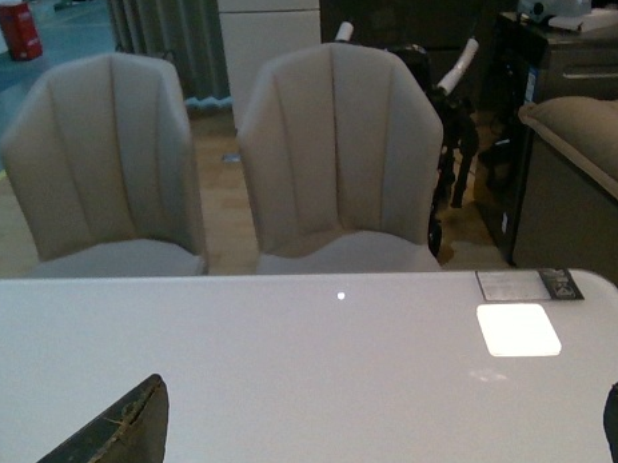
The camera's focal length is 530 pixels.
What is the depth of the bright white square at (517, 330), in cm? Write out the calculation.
Actual size ≈ 9.4 cm
Endpoints: (482, 330), (554, 330)
Size in pixels = 554 − 482 = 72 px
Depth = focal length × actual size / size in pixels = 530 × 9.4 / 72 = 69.2 cm
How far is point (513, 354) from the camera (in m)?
0.649
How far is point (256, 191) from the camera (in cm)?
112.5
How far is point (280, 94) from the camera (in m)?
1.086
